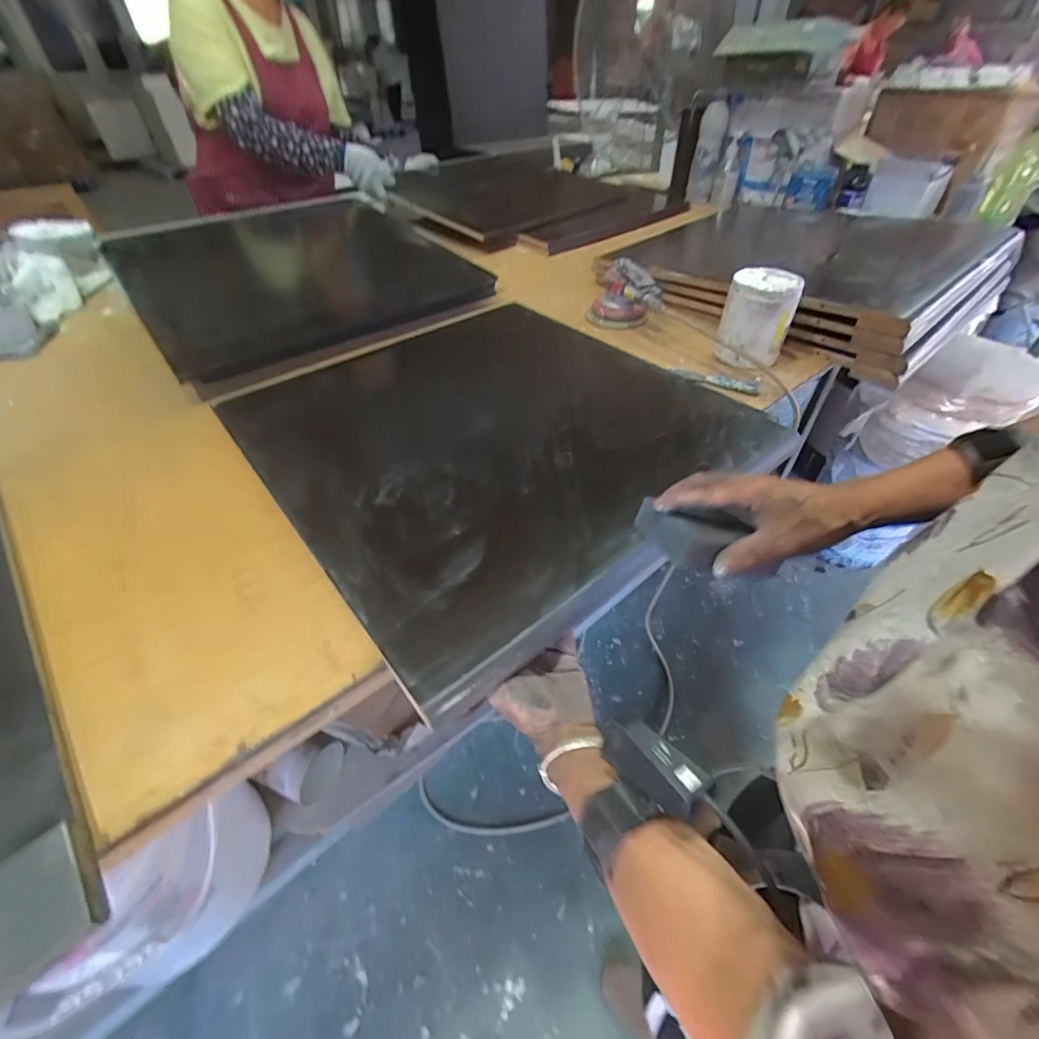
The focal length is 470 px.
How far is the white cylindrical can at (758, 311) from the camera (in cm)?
73.7
